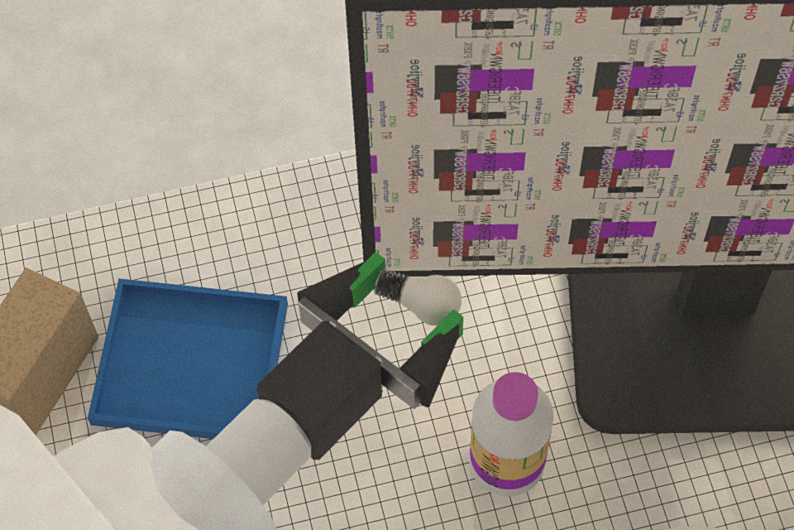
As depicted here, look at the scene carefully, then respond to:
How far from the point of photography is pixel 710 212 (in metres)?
1.107

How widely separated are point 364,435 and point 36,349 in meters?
0.245

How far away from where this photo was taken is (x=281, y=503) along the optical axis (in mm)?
1220

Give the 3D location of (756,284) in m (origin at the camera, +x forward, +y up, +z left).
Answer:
(1.225, -0.014, -0.261)

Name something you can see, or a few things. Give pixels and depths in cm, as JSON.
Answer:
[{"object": "box", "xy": [40, 344], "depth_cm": 119.4}, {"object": "tray", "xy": [184, 357], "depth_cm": 127.1}]

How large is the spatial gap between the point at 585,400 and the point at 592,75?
0.351 meters

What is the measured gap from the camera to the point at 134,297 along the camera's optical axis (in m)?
1.294

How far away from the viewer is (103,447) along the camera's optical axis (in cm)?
86.2

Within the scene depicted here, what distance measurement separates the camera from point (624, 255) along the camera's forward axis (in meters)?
1.160

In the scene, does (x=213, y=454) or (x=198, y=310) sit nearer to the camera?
(x=213, y=454)

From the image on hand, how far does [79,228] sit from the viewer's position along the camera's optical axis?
4.351 ft

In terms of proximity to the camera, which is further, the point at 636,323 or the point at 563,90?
the point at 636,323

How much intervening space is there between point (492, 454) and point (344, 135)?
1.194m

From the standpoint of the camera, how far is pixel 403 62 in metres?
0.947

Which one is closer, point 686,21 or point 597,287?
point 686,21

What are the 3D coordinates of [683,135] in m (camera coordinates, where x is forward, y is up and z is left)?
(1.020, 0.078, -0.174)

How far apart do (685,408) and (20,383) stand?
480 mm

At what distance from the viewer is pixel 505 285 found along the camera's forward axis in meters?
1.298
